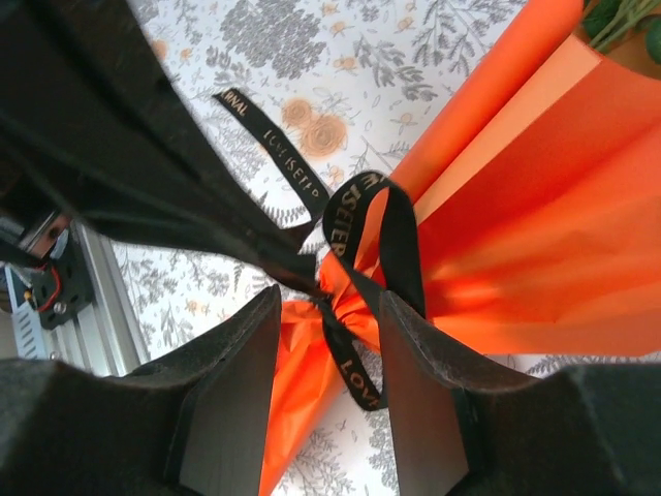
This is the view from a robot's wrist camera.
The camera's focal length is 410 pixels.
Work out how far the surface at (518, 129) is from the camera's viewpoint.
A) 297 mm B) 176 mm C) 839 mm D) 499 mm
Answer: B) 176 mm
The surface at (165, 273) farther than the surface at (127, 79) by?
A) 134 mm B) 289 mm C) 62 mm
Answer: B) 289 mm
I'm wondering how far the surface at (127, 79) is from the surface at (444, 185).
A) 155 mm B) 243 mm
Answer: A) 155 mm
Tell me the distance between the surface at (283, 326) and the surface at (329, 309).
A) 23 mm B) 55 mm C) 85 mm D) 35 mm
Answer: D) 35 mm
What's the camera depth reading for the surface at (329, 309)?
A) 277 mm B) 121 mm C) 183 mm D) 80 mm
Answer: A) 277 mm
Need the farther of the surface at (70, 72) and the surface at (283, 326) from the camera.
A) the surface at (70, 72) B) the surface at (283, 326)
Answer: B) the surface at (283, 326)
